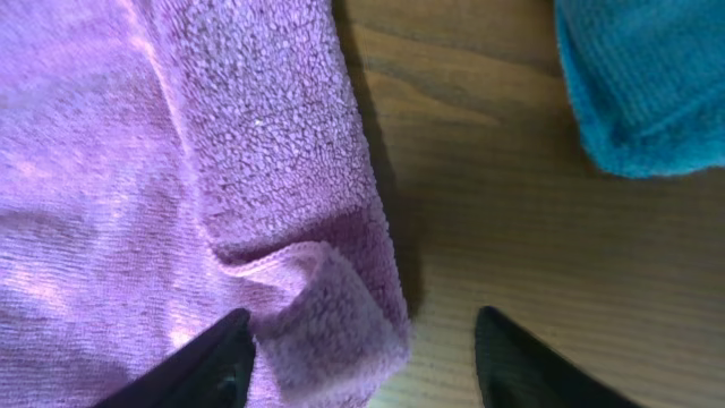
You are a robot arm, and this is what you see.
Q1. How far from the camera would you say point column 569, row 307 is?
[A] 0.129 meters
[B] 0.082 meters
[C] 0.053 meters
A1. [A]

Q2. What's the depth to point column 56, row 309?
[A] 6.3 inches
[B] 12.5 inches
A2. [A]

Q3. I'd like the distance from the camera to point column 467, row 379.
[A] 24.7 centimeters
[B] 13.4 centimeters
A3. [B]

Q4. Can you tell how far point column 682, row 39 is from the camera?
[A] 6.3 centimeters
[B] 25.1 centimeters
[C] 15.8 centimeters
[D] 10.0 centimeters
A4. [D]

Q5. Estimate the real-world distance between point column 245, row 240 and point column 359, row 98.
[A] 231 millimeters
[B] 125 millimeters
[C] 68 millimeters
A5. [C]

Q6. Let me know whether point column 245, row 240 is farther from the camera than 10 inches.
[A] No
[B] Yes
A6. [A]

